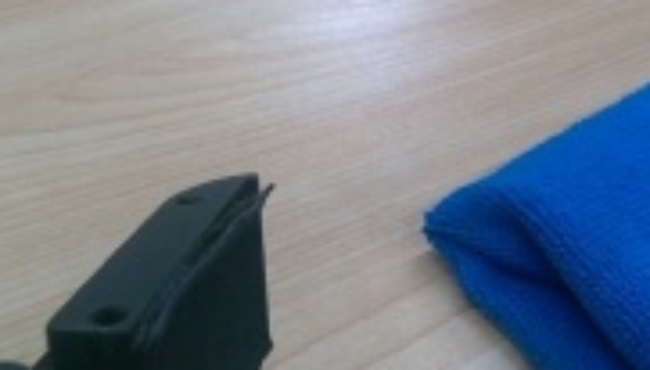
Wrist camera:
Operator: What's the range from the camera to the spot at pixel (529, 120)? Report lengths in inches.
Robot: It's about 8.5 in away.
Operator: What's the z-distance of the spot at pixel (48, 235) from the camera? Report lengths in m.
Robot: Close to 0.189 m.
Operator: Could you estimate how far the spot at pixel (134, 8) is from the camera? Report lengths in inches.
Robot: Estimated at 9.8 in.
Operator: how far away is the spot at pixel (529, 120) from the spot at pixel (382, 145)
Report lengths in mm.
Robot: About 44 mm, straight-line.
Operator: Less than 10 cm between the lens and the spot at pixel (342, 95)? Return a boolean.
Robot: false
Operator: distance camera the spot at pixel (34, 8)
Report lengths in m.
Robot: Approximately 0.246 m.
